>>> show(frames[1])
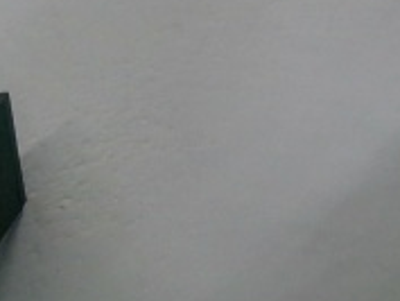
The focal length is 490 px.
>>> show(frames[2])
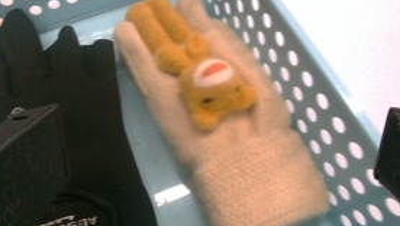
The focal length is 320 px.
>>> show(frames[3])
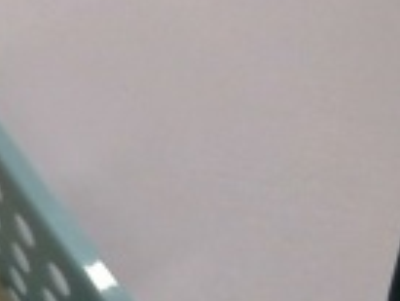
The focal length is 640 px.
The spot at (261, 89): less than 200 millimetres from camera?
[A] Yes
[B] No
B
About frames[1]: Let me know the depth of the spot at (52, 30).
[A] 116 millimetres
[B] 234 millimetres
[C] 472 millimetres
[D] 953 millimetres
A
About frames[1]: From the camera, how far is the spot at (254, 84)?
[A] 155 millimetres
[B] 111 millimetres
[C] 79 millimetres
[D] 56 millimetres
B
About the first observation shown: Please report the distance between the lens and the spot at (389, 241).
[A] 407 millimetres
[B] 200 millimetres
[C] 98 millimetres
C
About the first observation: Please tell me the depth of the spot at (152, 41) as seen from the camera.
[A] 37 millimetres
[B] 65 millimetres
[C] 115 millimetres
C
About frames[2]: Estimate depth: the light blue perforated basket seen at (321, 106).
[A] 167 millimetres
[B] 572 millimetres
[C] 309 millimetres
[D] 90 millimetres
A
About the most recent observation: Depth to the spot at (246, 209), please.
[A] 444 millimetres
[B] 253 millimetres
B
